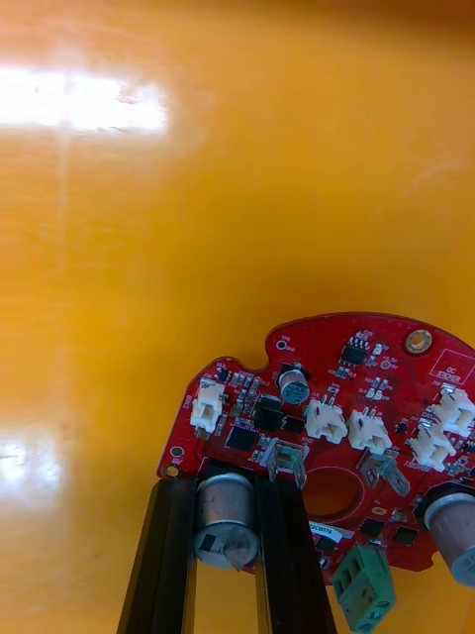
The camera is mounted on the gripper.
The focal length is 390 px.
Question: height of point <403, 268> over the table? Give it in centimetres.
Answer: 0.0

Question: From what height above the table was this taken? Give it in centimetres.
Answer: 10.0

